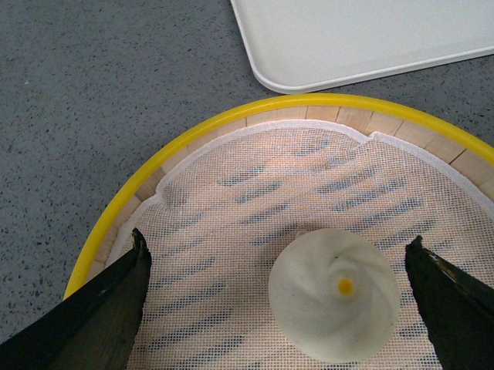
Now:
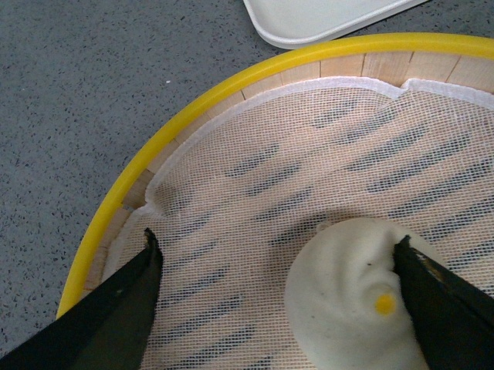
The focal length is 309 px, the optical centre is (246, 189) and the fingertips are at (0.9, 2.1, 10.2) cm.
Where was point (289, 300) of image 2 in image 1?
[273, 284]
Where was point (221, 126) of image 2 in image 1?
[228, 143]
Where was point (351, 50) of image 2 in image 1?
[331, 102]
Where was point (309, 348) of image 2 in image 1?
[288, 320]
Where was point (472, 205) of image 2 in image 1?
[410, 228]
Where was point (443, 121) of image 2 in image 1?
[395, 166]
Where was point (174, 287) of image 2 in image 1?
[168, 272]
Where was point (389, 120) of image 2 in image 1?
[357, 160]
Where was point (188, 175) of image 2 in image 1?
[194, 179]
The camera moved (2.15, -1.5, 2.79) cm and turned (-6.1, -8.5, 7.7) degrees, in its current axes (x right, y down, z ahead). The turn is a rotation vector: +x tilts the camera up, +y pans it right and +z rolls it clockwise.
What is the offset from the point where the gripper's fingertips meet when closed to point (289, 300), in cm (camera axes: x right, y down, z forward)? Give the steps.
In image 1: (273, 284)
Lens distortion: small
Corrected for the turn = (273, 284) rotated by (6.1, 8.5, -7.7) degrees = (329, 244)
Disparity in y = 244 - 300 = -56 px
Pixels from centre = 244 - 189 = 55 px
Depth = (focal length * move down - pixels from centre * move ahead) / disparity = (309 * (-1.5) - 55 * 2.79) / (-56) = (-463.5 - 153.45) / (-56) = -616.95 / (-56) = 11.0 cm
Right of the camera = (x - centre x) * depth / focal length = (289 - 246) * 11.0 / 309 = 1.5 cm
Down from the camera = (y - centre y) * depth / focal length = (300 - 189) * 11.0 / 309 = 4.0 cm
Offset = (right, down, depth) - fingertips = (1.5, 4.0, 11.0) - (0.9, 2.1, 10.2) = (0.6, 1.9, 0.8) cm
Would closing now pinch that exact spot? no
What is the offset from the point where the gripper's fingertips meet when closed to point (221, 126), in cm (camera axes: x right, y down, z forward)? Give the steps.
In image 1: (228, 143)
Lens distortion: small
Corrected for the turn = (228, 143) rotated by (6.1, 8.5, -7.7) degrees = (266, 108)
Disparity in x = 266 - 221 = 45 px
Pixels from centre = 266 - 246 = 20 px
Depth = (focal length * move right - pixels from centre * move ahead) / disparity = (309 * 2.15 - 20 * 2.79) / 45 = (664.35 - 55.8) / 45 = 608.55 / 45 = 13.5 cm
Right of the camera = (x - centre x) * depth / focal length = (221 - 246) * 13.5 / 309 = -1.1 cm
Down from the camera = (y - centre y) * depth / focal length = (126 - 189) * 13.5 / 309 = -2.8 cm
Offset = (right, down, depth) - fingertips = (-1.1, -2.8, 13.5) - (0.9, 2.1, 10.2) = (-2.0, -4.9, 3.3) cm
Would closing now pinch that exact spot? no
